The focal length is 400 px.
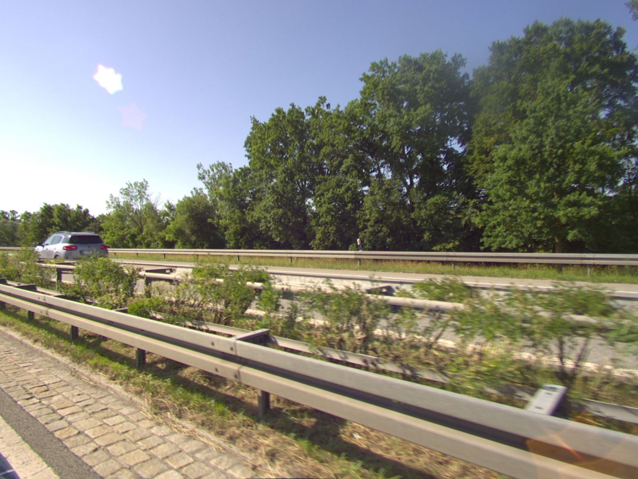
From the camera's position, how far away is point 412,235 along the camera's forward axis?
4397 centimetres

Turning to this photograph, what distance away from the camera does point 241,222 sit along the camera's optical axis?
5183cm

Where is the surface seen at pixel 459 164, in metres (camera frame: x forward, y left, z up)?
(37.79, -12.93, 6.74)

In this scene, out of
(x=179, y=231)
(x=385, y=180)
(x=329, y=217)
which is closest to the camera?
(x=385, y=180)

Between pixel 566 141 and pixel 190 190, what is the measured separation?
50.4 m

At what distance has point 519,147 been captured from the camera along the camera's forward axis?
2509 cm

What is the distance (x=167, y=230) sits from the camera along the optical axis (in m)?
59.5

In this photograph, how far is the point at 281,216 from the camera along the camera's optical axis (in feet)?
124

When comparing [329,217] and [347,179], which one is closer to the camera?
[329,217]

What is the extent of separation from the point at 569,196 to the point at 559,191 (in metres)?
3.39

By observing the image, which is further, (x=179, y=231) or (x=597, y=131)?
(x=179, y=231)

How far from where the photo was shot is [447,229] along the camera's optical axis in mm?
37134

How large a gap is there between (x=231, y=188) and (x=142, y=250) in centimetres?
4266

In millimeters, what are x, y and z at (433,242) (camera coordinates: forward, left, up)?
(37612, -10500, -285)

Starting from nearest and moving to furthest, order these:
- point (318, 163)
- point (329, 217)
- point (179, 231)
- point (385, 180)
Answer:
point (385, 180) → point (329, 217) → point (318, 163) → point (179, 231)

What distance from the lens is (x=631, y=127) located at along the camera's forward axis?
28.9 meters

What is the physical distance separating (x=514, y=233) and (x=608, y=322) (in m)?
25.2

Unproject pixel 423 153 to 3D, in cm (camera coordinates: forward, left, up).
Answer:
(4167, -1059, 860)

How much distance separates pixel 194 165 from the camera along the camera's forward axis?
202ft

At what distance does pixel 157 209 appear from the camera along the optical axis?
71583mm

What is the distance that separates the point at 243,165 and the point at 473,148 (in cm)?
3205

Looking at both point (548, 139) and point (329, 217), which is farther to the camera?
point (329, 217)

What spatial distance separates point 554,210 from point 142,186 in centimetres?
7344
